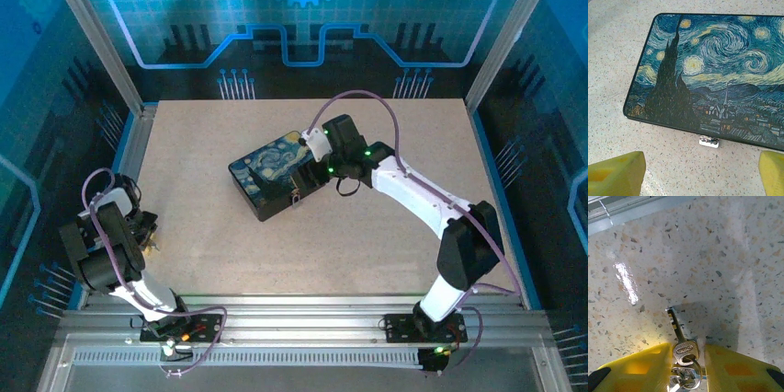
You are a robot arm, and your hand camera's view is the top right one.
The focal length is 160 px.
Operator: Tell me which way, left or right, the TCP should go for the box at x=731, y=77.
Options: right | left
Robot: right
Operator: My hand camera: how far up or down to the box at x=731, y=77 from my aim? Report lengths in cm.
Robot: Up 0.6 cm.
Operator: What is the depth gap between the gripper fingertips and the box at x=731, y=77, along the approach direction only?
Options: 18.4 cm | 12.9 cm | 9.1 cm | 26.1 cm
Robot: 12.9 cm
